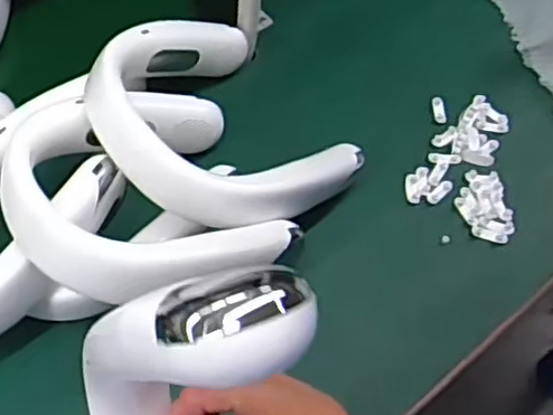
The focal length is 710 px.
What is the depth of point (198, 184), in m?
0.549
